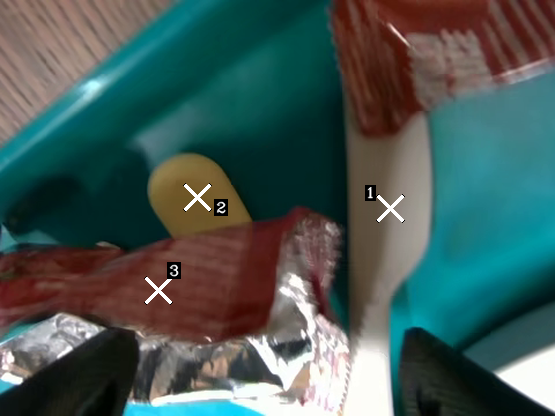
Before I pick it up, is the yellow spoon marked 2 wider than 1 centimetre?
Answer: Yes
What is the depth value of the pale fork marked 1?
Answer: 9.8 centimetres
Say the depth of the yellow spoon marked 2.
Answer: 10.3 centimetres
